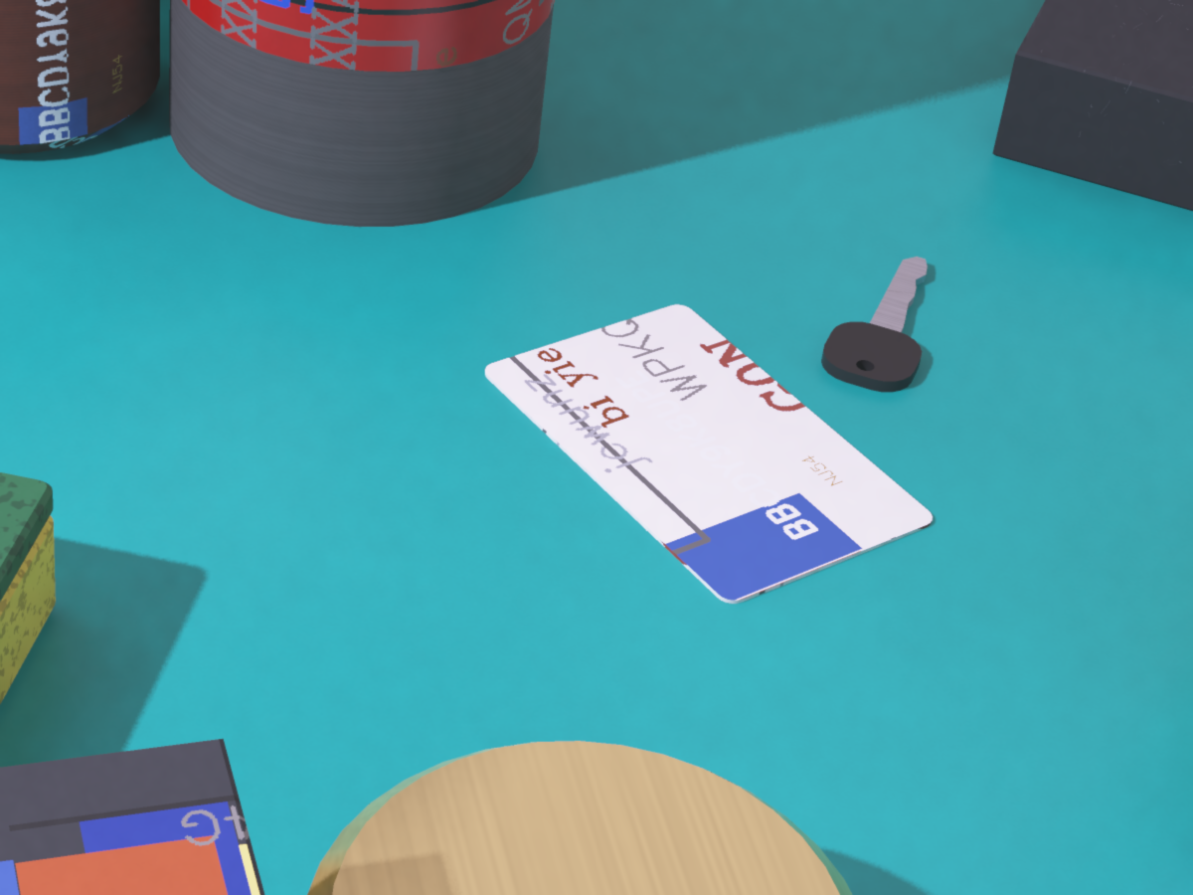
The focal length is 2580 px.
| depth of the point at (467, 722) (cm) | 46 |
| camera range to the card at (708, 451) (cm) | 53 |
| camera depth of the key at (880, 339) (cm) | 56 |
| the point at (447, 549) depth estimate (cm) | 50 |
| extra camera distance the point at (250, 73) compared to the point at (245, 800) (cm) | 13 |
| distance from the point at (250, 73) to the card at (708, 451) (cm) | 13 |
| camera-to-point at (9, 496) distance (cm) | 45 |
